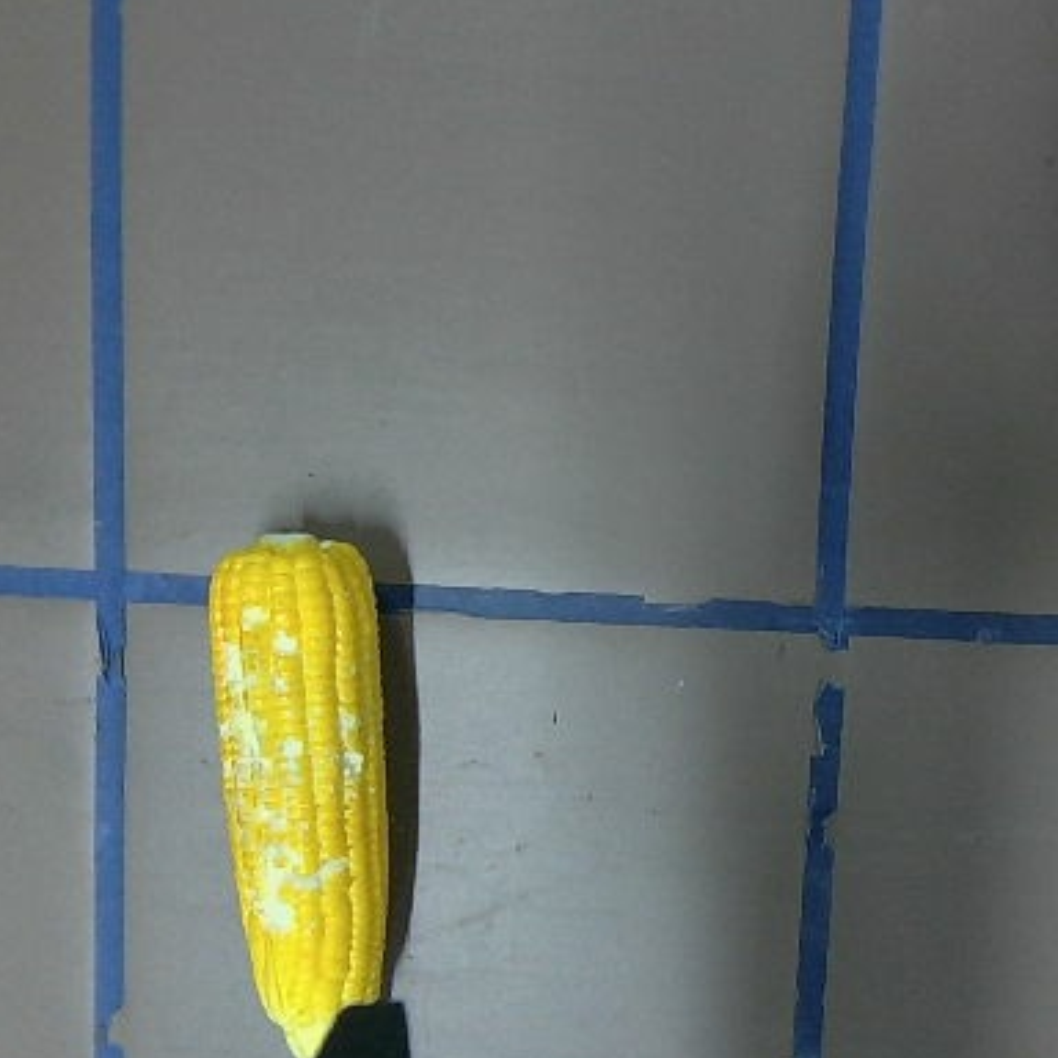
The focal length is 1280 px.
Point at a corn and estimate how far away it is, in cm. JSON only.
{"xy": [293, 613], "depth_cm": 38.0}
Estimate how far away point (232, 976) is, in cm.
44.0
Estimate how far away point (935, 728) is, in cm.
43.1
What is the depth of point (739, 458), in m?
0.42
